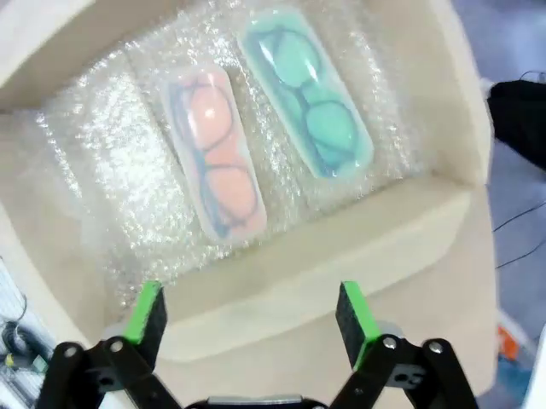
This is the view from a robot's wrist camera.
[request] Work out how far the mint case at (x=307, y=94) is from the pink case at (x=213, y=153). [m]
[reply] Straight line: 0.101 m.
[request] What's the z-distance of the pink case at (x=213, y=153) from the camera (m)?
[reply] The pink case at (x=213, y=153) sits about 0.279 m away.
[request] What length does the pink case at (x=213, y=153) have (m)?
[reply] Best guess, 0.174 m.
